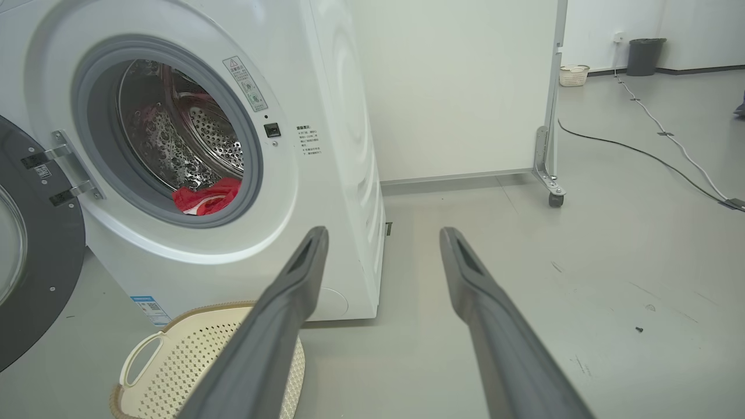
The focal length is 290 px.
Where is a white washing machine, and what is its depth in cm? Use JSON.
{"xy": [102, 83], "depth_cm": 45.2}
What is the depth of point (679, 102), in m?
1.613
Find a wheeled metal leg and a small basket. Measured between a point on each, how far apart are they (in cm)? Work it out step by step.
Wheeled metal leg: pixel (557, 192), depth ≈ 93.5 cm
Small basket: pixel (151, 397), depth ≈ 49.2 cm
Offset in the image plane ≈ 107.1 cm
Depth offset = 93.5 - 49.2 = 44.3 cm
Straight-line distance = √(offset in the image plane² + depth offset²) = √(107.1² + 44.3²) = 115.9 cm
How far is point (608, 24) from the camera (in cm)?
224.1
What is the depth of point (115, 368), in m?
0.681
